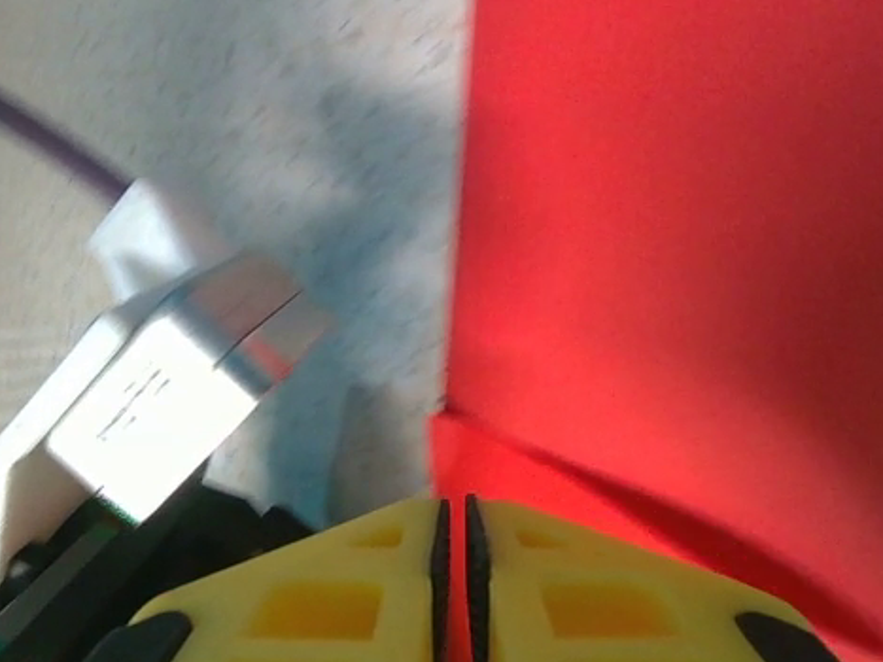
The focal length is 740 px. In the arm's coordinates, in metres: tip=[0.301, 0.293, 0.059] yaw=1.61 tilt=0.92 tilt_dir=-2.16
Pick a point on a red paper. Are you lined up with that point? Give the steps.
Red paper: pixel (757, 84)
Where the gripper would land, going straight down: (671, 465)
Offset right in the image ≈ 0.018 m
Offset up in the image ≈ 0.062 m
Image right, in the arm's axes = (cos(yaw), sin(yaw)) = (cos(1.61), sin(1.61)) = (-0.039, 0.999)
Image up, in the arm's axes = (-sin(yaw), cos(yaw)) = (-0.999, -0.039)
Move = offset right · image right + offset up · image up = 0.018 · (-0.039, 0.999) + 0.062 · (-0.999, -0.039) = (-0.063, 0.016) m
Target = tip + move = (0.301, 0.293) + (-0.063, 0.016) = (0.238, 0.309) m
Distance to move = √((-0.063)² + 0.016²) = 0.065 m
Lined up (within 0.02 m)? 0.065 ≥ 0.02, so no
